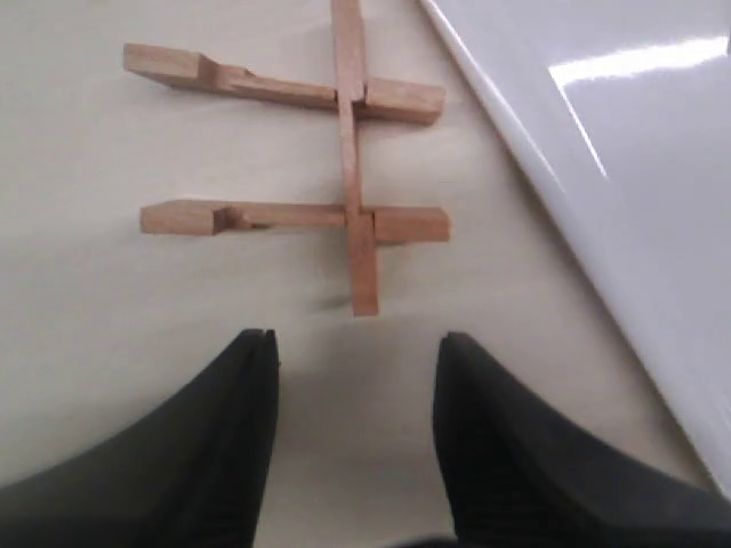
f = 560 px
Guess how far the wooden lattice puzzle seen at <354, 217> is from the lens. In centimeters, please. No need to be exact.
Answer: 14 cm
the depth at point <32, 359> in centimeters? No need to be exact.
Answer: 16 cm
Between point <143, 230> and point <224, 372>, which is nearer the lens?
Answer: point <224, 372>
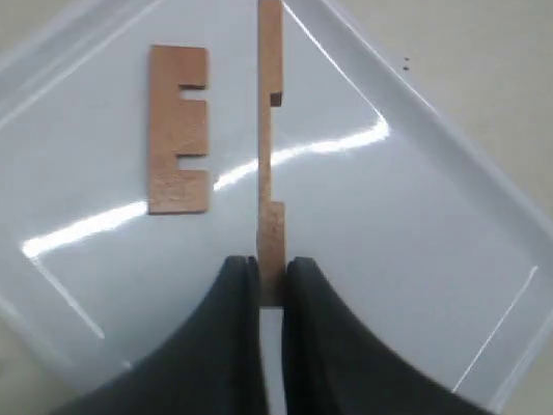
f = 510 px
Guess how far the white tray seen at <445, 238> is from the lens. In centimeters, please. No need to be exact.
Answer: 25 cm
the depth at point <463, 312> in centimeters? No need to be exact.
Answer: 25 cm
Between point <108, 375> and point <498, 142>, which is nearer the lens?
Answer: point <108, 375>
